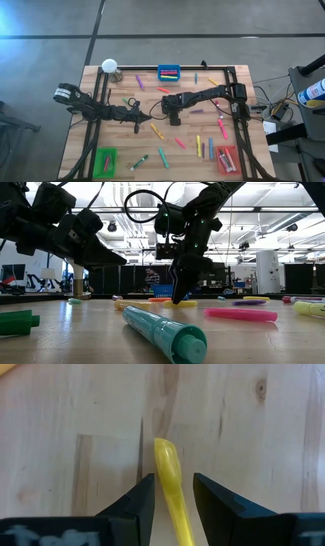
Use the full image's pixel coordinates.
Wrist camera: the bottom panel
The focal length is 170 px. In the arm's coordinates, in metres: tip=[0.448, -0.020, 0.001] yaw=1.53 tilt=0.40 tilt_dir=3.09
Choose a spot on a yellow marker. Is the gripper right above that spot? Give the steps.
Yellow marker: pixel (170, 477)
Spot straight below the gripper: (177, 480)
Error right in the image ≈ -0.005 m
Error up in the image ≈ 0.002 m
Image right, in the arm's axes = (cos(yaw), sin(yaw)) = (cos(1.53), sin(1.53)) = (0.041, 0.999)
Image up, in the arm's axes = (-sin(yaw), cos(yaw)) = (-0.999, 0.041)
Move = error right * image right + error up * image up = -0.005 * (0.041, 0.999) + 0.002 * (-0.999, 0.041) = (-0.002, -0.005) m
Goal = tip + move = (0.448, -0.020) + (-0.002, -0.005) = (0.446, -0.025) m
Length of the move = sqrt((-0.002)^2 + (-0.005)^2) = 0.005 m
Lined up (within 0.02 m)? 0.005 < 0.02, so yes
